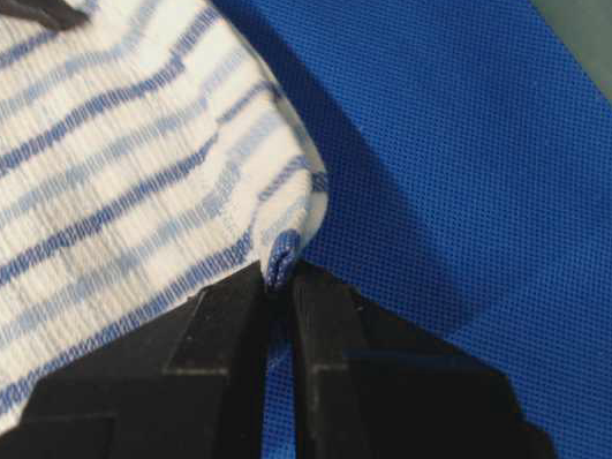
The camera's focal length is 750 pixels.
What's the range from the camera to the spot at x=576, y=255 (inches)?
7.6in.

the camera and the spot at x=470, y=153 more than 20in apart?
No.

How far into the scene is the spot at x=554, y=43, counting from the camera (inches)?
8.4in.

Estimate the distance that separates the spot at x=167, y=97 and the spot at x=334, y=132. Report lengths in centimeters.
4.5cm.

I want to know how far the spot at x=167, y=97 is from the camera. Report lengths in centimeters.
18.2cm.

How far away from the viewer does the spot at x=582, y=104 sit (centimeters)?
20.8cm.

